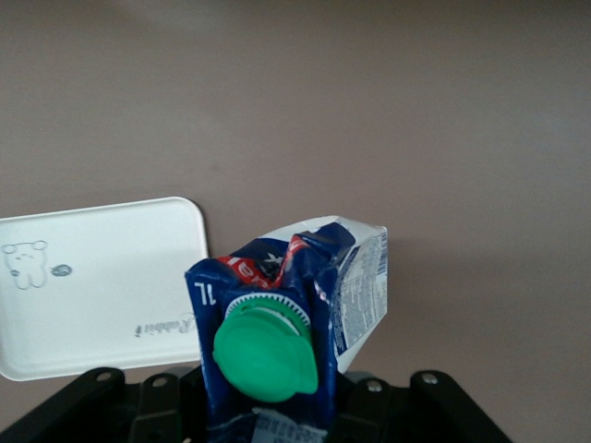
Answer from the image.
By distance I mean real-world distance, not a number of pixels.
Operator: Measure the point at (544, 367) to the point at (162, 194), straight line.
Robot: Around 22.5 inches, point to point.
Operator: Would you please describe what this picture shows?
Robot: A blue and white carton with a green cap sits between the black fingers of a gripper, with a white tray bearing a small bear drawing to its left on a plain brownish surface.
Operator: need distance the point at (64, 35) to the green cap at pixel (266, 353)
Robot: About 21.4 inches, straight-line.
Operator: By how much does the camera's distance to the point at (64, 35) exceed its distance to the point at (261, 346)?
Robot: Just about 14.0 inches.
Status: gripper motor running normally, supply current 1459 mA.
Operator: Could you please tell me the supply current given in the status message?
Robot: The supply current is 1459 mA.
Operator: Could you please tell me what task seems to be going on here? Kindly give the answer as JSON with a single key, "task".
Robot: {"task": "gripping or handling a carton with a green cap, next to a white tray"}
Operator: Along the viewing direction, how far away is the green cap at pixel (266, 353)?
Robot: Maybe 4.3 inches.
